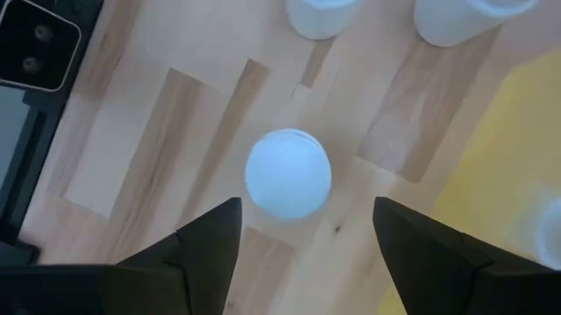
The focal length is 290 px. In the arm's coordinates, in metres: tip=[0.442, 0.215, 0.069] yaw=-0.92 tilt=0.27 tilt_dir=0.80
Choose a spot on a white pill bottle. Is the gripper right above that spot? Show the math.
White pill bottle: pixel (287, 171)
Spot straight below the gripper: (308, 201)
Offset right in the image ≈ -0.010 m
Offset up in the image ≈ 0.012 m
Image right, in the arm's axes = (cos(yaw), sin(yaw)) = (cos(-0.92), sin(-0.92)) = (0.606, -0.796)
Image up, in the arm's axes = (-sin(yaw), cos(yaw)) = (0.796, 0.606)
Move = offset right · image right + offset up · image up = -0.010 · (0.606, -0.796) + 0.012 · (0.796, 0.606) = (0.003, 0.015) m
Target = tip + move = (0.442, 0.215) + (0.003, 0.015) = (0.445, 0.230) m
Distance to move = √(0.003² + 0.015²) = 0.015 m
Lined up (within 0.02 m)? 0.015 < 0.02, so yes
